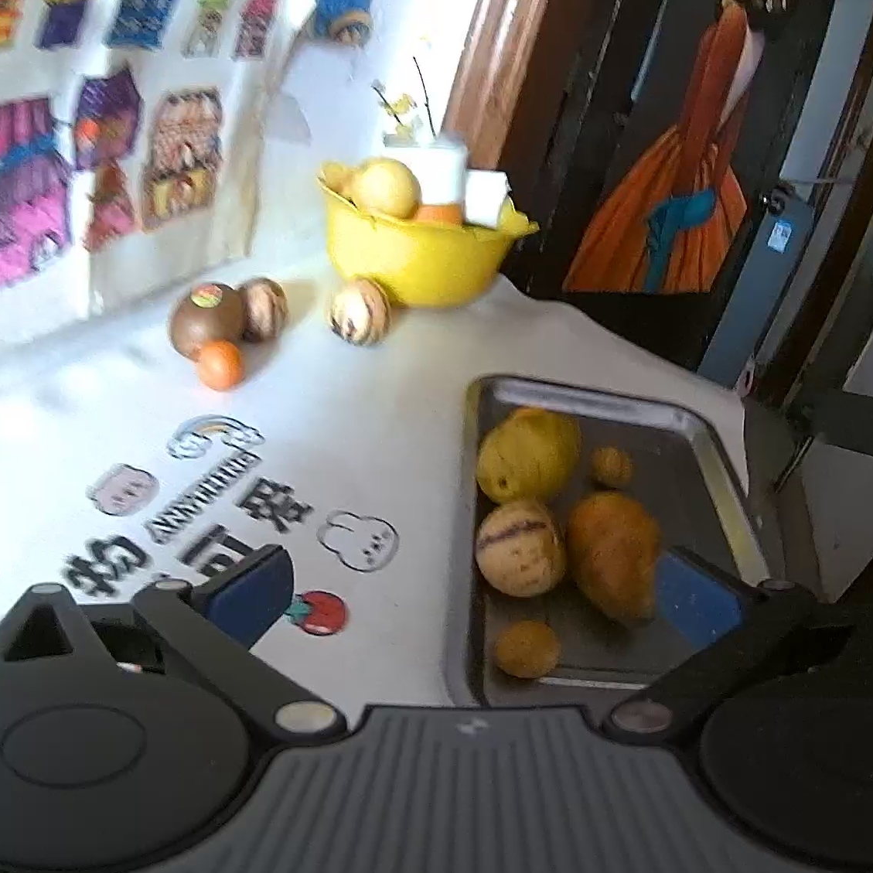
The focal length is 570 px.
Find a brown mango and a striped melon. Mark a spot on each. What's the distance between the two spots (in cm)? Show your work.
Brown mango: pixel (614, 555), depth: about 27.1 cm
Striped melon: pixel (520, 547), depth: about 26.7 cm
Offset across the image: about 4.8 cm
Depth offset = 27.1 - 26.7 = 0.4 cm
Total distance = sqrt(offset across the image^2 + depth offset^2) = sqrt(4.8^2 + 0.4^2) = 4.8 cm
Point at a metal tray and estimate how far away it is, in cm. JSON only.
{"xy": [723, 462], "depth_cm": 40.3}
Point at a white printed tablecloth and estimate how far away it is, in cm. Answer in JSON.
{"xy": [352, 441], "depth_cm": 35.7}
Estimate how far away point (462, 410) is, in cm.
42.0
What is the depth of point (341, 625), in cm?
24.5
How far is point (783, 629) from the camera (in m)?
0.075
